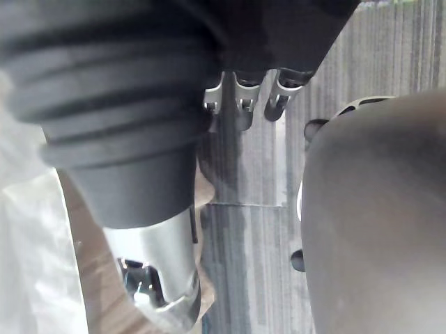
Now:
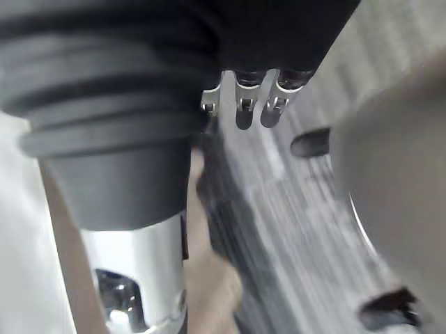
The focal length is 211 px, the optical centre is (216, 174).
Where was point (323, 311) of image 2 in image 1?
out of view
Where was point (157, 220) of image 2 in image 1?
on the gripper
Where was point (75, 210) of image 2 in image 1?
on the gripper
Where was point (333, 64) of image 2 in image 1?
[269, 192]
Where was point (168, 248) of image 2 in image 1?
on the gripper
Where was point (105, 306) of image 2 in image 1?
on the gripper
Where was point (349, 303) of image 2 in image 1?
out of view
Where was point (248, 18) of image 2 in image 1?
on the gripper
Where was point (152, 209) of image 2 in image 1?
on the gripper
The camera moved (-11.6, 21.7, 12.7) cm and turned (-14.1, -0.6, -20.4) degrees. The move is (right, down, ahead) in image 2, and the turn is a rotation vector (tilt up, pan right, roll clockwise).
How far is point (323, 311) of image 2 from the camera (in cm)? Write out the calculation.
Same point in image 1: out of view, so can't triangulate
Estimated depth ~ 65.1 cm
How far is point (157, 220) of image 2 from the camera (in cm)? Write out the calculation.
Same point in image 1: it moves with the camera, so can't triangulate
Estimated depth ~ 6.2 cm
